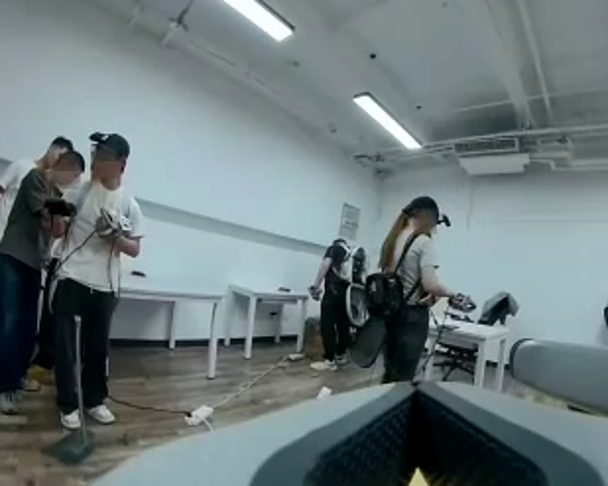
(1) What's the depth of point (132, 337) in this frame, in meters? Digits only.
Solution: 2.96
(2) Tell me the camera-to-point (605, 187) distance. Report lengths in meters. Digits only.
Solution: 2.45
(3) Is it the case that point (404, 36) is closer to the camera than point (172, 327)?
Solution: Yes
